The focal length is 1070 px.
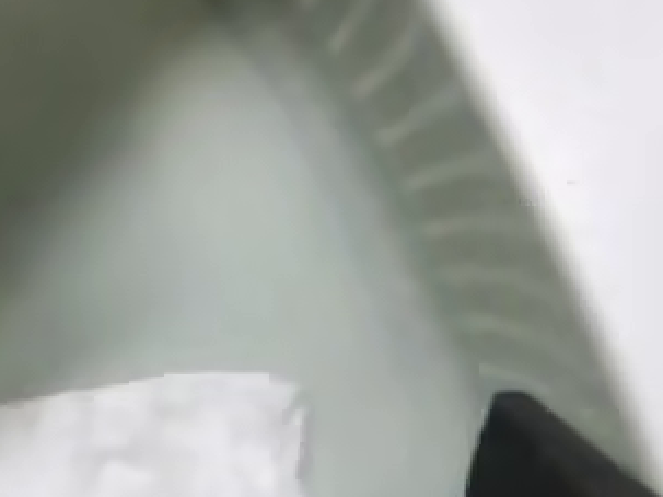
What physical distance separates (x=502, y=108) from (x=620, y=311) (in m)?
0.06

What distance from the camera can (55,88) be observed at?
271 mm

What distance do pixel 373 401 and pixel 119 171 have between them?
0.09m

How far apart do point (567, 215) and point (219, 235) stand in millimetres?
83

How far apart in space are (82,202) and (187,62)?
4.5 cm

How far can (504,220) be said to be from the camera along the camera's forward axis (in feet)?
0.87

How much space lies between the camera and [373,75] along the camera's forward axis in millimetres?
267

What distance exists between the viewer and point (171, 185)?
10.48 inches

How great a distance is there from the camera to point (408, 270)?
0.26 metres

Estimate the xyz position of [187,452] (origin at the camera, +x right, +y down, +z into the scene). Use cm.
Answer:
(-3.5, 4.9, 25.5)

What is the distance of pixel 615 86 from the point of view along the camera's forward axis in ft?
0.88

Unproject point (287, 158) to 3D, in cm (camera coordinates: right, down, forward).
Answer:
(-1.1, -2.2, 26.6)

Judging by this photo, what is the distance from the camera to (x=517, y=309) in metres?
0.26

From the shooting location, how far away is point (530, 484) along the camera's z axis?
10.4 cm

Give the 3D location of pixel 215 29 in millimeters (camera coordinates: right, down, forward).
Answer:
(-29, -56, 272)

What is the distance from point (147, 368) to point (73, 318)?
0.90 inches

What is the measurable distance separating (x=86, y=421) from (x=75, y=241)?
0.147 feet

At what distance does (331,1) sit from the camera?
267 millimetres
